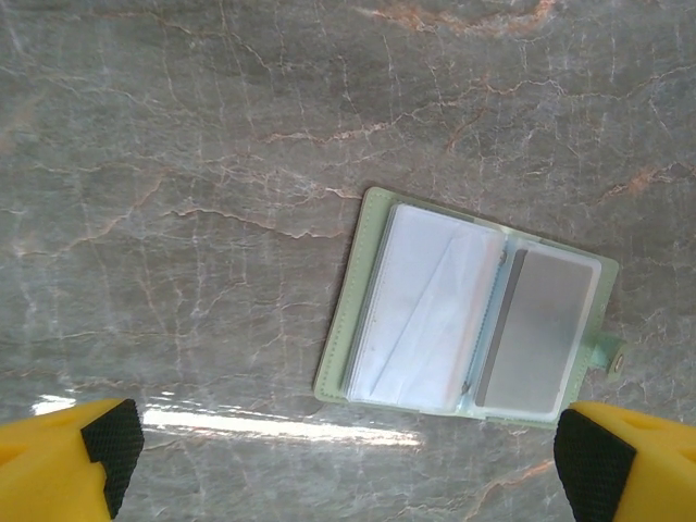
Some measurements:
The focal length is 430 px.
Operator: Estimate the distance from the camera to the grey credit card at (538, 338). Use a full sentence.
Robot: Judging by eye, the grey credit card at (538, 338) is 230 mm from the camera.
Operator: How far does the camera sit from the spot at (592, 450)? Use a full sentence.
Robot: The camera is separated from the spot at (592, 450) by 82 mm.
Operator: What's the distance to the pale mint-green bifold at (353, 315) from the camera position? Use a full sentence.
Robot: From the lens, the pale mint-green bifold at (353, 315) is about 206 mm away.
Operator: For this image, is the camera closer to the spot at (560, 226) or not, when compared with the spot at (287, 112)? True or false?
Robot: false
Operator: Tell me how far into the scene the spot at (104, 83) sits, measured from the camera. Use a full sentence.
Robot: The estimated depth of the spot at (104, 83) from the camera is 162 mm.
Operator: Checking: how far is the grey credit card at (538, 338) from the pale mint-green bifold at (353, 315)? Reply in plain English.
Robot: Straight-line distance, the grey credit card at (538, 338) to the pale mint-green bifold at (353, 315): 105 mm.
